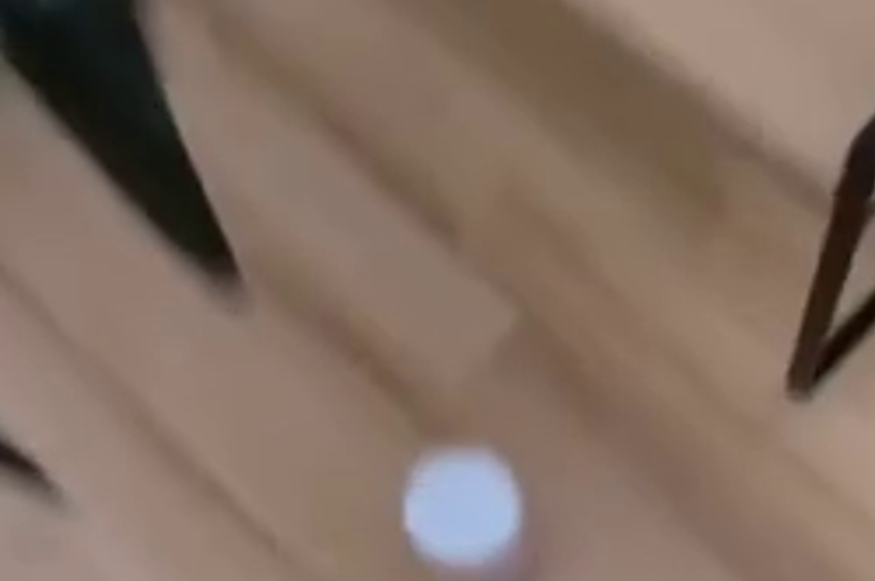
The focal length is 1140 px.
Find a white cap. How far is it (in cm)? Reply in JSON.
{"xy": [463, 509], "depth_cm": 37.2}
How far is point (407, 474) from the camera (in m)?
0.458
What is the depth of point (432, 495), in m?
0.373
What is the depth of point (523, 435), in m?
0.460
